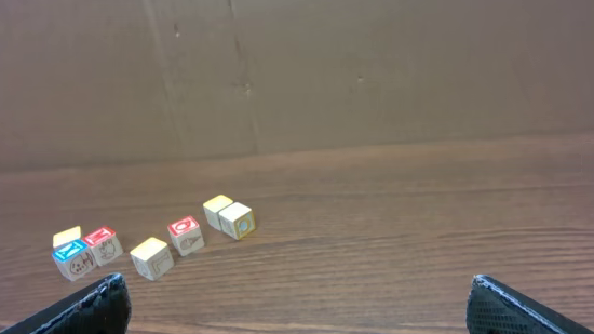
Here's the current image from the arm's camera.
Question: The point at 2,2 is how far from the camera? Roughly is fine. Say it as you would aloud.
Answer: Six hundred one millimetres.

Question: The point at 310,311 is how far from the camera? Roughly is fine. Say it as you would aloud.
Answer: Three hundred fourteen millimetres.

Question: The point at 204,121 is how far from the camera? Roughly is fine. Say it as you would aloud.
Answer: Six hundred forty-five millimetres.

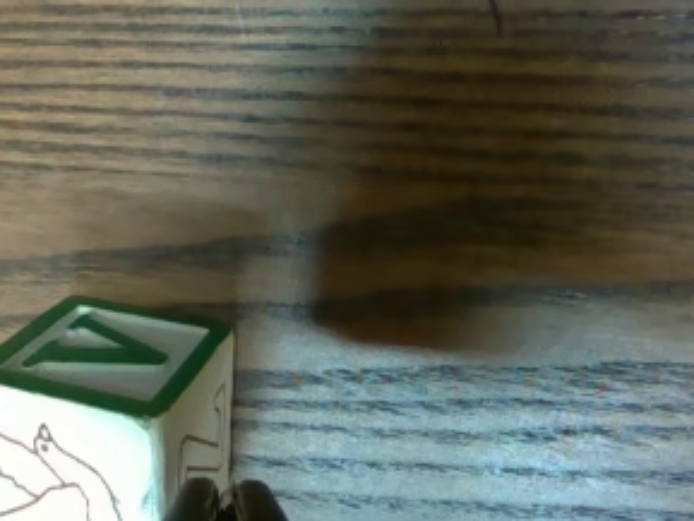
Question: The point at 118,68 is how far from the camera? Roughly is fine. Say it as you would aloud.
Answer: One hundred eleven millimetres.

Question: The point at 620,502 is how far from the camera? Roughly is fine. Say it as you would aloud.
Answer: One hundred nineteen millimetres.

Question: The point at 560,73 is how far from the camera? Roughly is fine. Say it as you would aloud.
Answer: One hundred two millimetres.

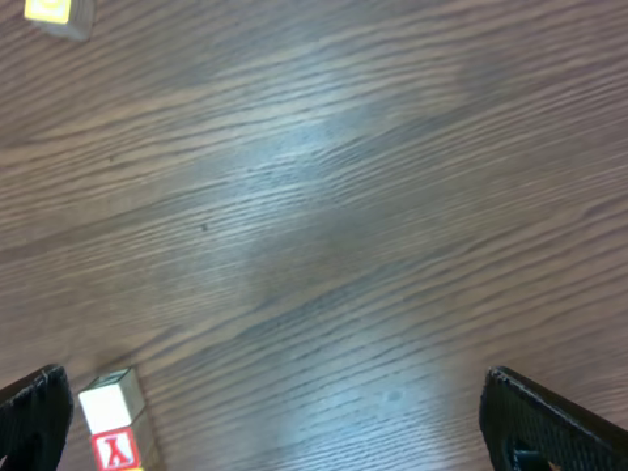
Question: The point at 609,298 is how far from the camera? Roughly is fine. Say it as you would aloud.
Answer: Three hundred eleven millimetres.

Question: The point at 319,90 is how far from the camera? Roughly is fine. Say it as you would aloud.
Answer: Two hundred ninety-five millimetres.

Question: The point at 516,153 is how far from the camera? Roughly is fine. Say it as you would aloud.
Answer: Three hundred two millimetres.

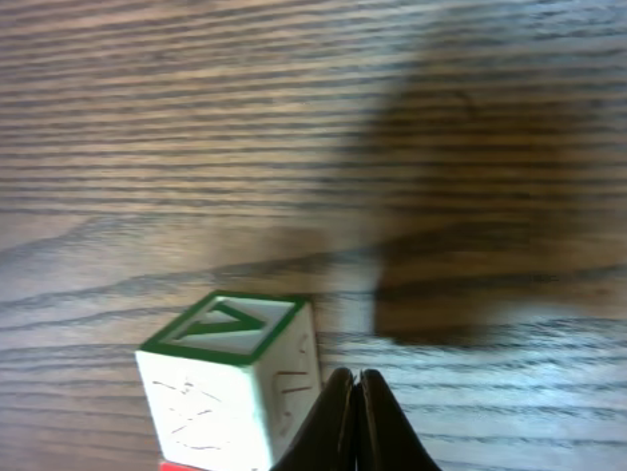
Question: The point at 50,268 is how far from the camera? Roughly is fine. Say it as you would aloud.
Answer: One hundred forty-six millimetres.

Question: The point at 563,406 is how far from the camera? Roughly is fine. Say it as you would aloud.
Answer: Ninety-five millimetres.

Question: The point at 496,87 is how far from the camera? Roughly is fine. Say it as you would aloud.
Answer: Eighty millimetres.

